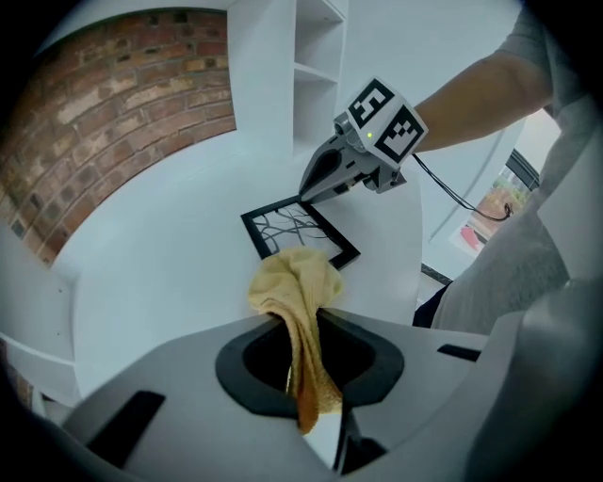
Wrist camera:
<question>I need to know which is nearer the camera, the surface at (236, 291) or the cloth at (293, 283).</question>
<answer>the cloth at (293, 283)</answer>
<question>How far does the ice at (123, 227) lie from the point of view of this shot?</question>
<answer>This photo doesn't show any ice.</answer>
